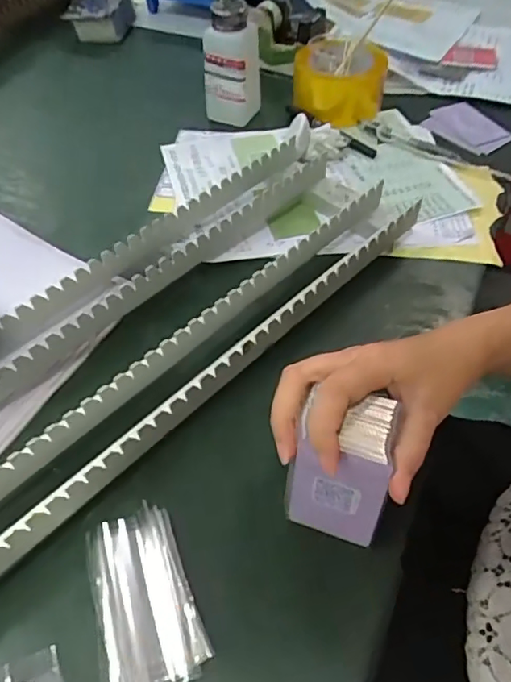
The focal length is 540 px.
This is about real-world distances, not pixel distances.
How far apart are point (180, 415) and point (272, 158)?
11.79 inches

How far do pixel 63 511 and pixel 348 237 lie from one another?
1.135ft

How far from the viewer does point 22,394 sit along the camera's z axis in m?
0.41

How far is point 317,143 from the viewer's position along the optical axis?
0.58 metres

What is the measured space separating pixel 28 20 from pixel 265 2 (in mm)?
317

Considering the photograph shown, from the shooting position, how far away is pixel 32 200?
57.1cm

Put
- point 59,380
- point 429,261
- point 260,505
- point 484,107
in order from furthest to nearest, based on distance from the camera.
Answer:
1. point 484,107
2. point 429,261
3. point 59,380
4. point 260,505

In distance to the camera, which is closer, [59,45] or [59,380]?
[59,380]

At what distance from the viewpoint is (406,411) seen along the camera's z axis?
320mm

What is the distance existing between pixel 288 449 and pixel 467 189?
1.288 feet

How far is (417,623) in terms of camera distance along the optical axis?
0.46 metres

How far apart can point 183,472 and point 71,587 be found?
9.8cm

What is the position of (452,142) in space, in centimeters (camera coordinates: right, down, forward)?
(22.6, -22.8, 62.2)

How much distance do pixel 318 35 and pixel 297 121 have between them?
0.520 ft

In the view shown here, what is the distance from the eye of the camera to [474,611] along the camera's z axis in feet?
1.36

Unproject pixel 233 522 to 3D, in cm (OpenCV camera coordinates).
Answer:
(-1.5, 12.0, 35.8)

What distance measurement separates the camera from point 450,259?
0.52 meters

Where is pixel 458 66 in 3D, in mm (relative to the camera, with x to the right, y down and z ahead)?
(266, -361, 714)

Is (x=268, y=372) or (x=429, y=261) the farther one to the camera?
(x=429, y=261)

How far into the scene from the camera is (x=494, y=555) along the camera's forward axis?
0.43 m

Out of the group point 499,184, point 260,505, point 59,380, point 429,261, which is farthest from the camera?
point 499,184

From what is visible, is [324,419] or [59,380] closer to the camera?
[324,419]

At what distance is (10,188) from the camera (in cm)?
57.4
